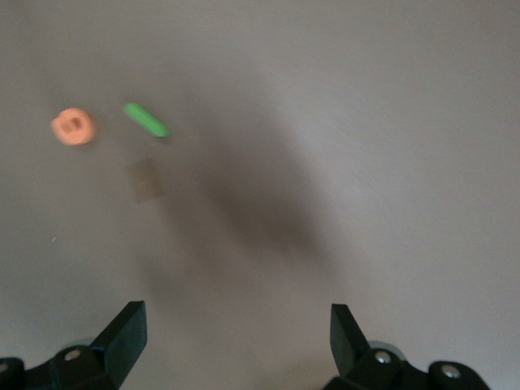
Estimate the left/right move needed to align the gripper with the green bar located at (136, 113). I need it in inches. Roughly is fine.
Should be 3 in left.
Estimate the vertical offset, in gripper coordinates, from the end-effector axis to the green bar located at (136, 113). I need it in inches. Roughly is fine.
The TCP, moving up or down in the gripper's own frame to center on the green bar located at (136, 113), needs to go 4 in up.
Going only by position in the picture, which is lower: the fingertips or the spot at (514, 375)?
In the picture, the spot at (514, 375) appears lower than the fingertips.
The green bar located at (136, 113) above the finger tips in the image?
Yes.
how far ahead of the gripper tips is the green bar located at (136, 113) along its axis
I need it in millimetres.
The green bar located at (136, 113) is 76 mm ahead.
